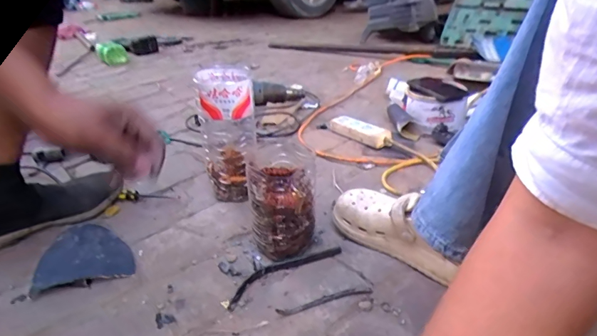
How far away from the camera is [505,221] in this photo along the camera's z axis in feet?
0.875

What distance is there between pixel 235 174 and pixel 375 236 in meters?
0.282

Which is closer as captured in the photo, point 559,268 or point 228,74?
point 559,268

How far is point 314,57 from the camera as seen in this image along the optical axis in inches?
66.40

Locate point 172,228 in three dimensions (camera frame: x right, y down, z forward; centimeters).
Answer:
(-22.3, 10.8, 71.0)

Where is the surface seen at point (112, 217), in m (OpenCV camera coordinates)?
(-0.345, 0.092, 0.744)

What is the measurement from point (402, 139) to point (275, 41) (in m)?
1.233

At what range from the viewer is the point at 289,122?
108.0cm

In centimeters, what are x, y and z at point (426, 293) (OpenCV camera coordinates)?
(17.7, 17.4, 55.7)

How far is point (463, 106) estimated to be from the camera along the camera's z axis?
961 millimetres

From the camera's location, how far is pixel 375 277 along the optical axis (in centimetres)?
58.4

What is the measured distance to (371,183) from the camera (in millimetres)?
820

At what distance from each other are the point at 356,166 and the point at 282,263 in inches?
12.72

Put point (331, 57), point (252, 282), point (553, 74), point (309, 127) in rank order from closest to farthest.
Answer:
point (553, 74) → point (252, 282) → point (309, 127) → point (331, 57)

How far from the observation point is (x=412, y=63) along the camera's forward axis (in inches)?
60.66

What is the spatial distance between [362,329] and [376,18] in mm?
1587

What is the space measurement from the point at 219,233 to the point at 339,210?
21.0 cm

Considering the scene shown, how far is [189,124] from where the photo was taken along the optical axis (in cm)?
107.9

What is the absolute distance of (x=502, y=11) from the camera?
1.585m

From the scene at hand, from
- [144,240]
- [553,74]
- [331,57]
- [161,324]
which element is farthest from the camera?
[331,57]

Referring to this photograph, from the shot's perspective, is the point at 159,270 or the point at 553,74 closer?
the point at 553,74

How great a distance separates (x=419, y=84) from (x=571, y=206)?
827 mm
